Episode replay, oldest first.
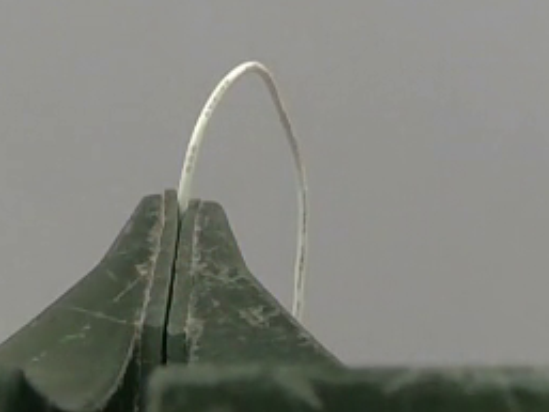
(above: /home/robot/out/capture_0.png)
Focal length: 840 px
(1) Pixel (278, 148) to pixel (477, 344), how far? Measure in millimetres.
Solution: The direct distance between pixel (278, 148) and pixel (477, 344) works out to 231 millimetres.
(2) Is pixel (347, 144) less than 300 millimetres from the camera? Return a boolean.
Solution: False
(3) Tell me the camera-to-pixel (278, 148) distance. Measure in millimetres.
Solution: Pixel (278, 148) has a depth from the camera of 637 millimetres.
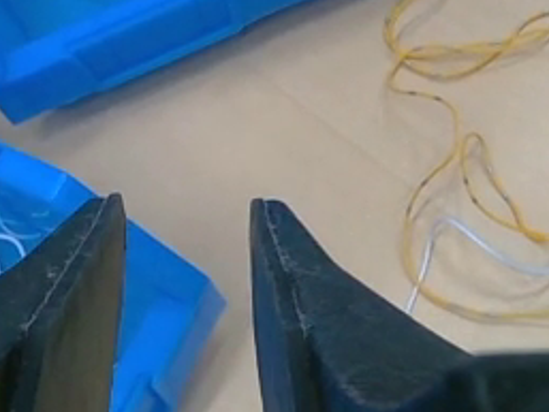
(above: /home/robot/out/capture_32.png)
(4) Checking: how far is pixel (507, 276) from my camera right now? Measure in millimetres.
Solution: In this image, the depth of pixel (507, 276) is roughly 330 millimetres.
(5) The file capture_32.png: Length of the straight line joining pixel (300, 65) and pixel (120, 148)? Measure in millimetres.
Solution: The real-world distance between pixel (300, 65) and pixel (120, 148) is approximately 91 millimetres.
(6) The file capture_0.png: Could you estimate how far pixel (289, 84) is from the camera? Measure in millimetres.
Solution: Pixel (289, 84) sits 630 millimetres from the camera.
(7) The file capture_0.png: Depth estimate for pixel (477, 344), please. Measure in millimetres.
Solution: The distance from the camera to pixel (477, 344) is 700 millimetres.
